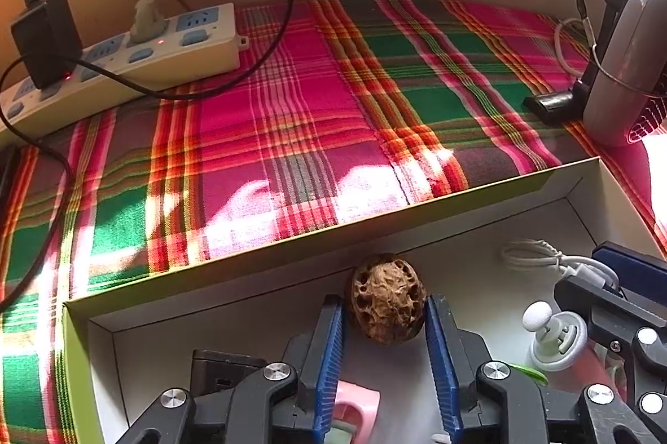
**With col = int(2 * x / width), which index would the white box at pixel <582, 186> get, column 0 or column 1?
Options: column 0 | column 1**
column 1

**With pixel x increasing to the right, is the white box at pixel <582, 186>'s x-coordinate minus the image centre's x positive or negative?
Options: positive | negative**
positive

